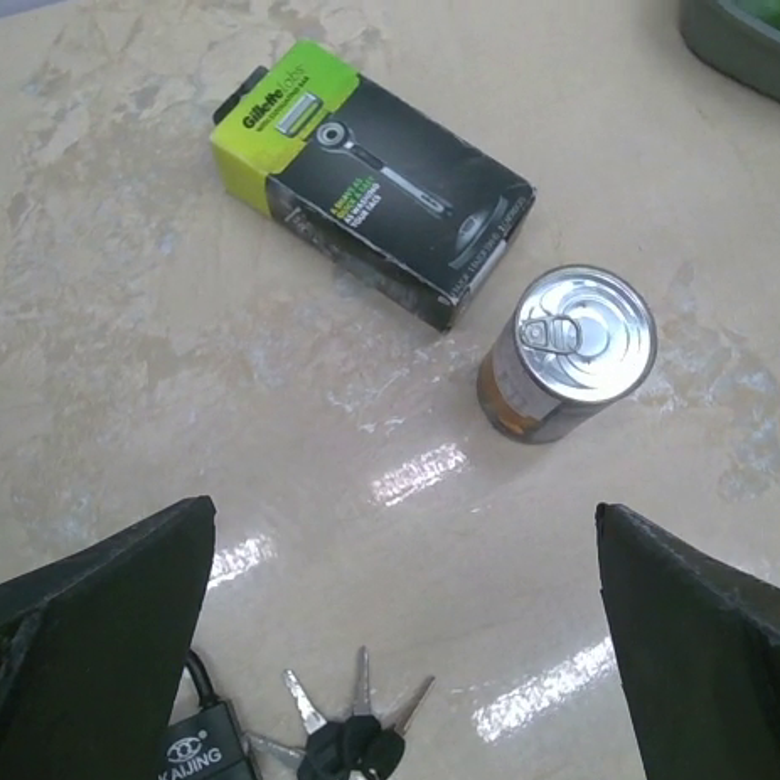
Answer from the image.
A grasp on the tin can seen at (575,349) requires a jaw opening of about 6.6 centimeters.
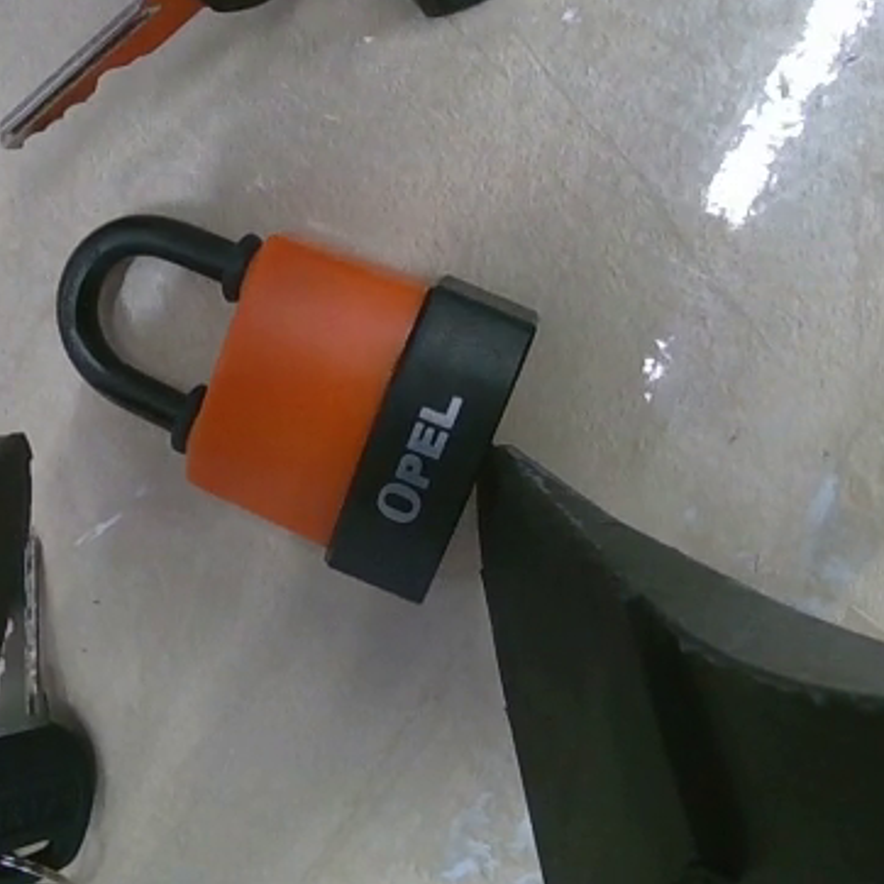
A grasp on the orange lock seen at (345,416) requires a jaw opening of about 4.1 centimeters.
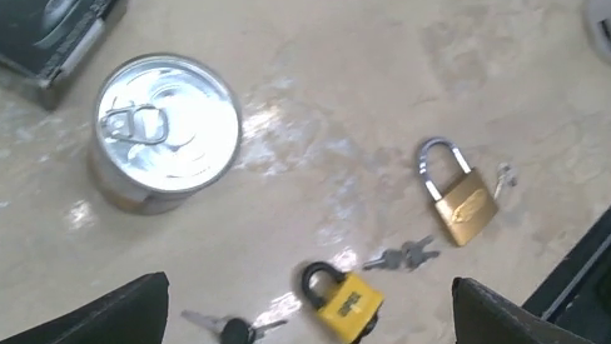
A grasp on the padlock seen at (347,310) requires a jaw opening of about 4.4 centimeters.
